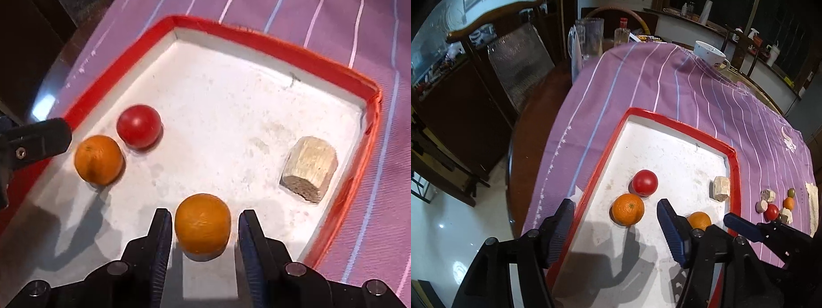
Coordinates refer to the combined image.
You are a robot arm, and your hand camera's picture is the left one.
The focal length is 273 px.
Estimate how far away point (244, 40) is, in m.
0.21
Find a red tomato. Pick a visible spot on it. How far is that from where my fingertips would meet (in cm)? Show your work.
Where the fingertips would meet: at (203, 220), depth: about 12.9 cm
Red tomato: at (139, 127), depth: about 18.5 cm
Ahead = object depth - fingertip depth = 18.5 - 12.9 = 5.6 cm
Right of the fingertips: about -4.4 cm
Down from the fingertips: about -5.0 cm
Distance = sqrt(ahead^2 + right^2 + down^2) = sqrt(5.6^2 + (-4.4)^2 + (-5.0)^2) = 8.7 cm
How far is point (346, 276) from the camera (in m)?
0.13
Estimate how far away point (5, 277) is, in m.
0.17
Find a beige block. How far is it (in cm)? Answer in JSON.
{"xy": [309, 168], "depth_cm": 14.4}
